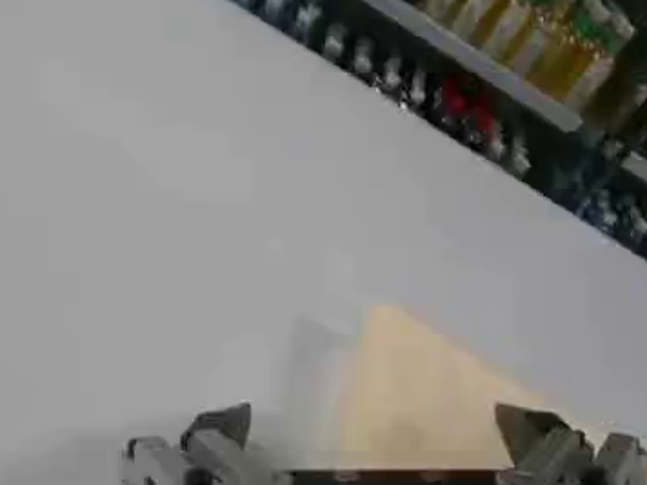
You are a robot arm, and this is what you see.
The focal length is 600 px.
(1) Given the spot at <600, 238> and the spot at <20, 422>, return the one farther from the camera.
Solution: spot at <600, 238>
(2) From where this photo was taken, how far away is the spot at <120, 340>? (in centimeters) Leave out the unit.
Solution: 23.8
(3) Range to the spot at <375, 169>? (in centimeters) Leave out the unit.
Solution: 46.3
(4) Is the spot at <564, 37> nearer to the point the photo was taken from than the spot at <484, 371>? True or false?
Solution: False.
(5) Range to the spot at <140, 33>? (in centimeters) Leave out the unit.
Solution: 43.1
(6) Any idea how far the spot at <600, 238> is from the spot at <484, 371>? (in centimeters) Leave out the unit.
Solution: 33.3
